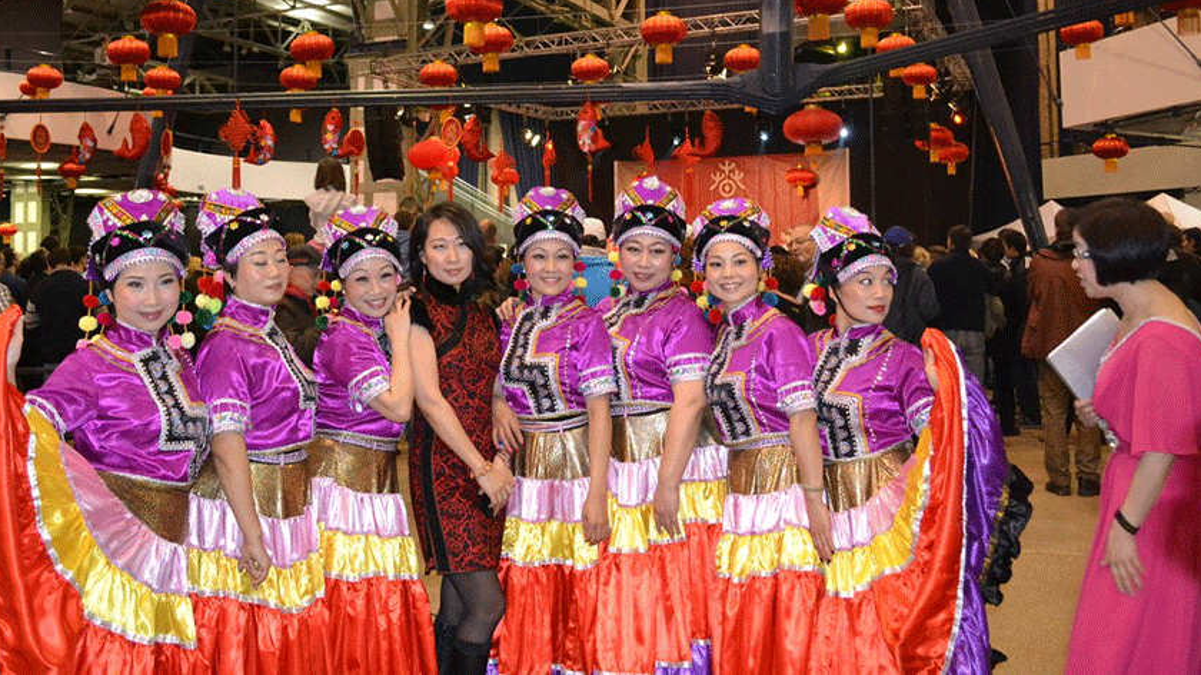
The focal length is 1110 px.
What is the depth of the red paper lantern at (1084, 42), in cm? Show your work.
Edge pixels: (1059, 32), (1104, 32)
Actual size: about 32.0 cm
Apparent size = 1104 - 1059 = 45 px
Distance = focal length * actual size / apparent size = 1110 * 32.0 / 45 = 789.3 cm
